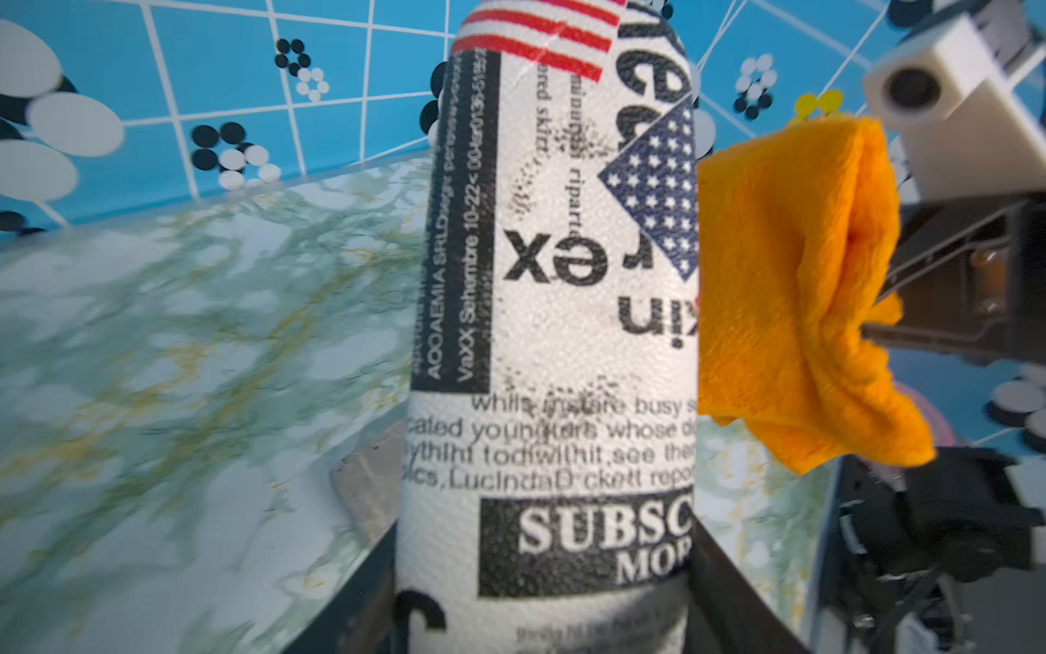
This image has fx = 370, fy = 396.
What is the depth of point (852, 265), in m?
0.130
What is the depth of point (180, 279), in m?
0.360
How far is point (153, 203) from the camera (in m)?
0.419
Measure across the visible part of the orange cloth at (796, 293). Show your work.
Real size ≈ 13.9 cm
Edges: (774, 134), (821, 462)
Size in pixels = √((821 − 774)² + (462 − 134)²) = 331 px
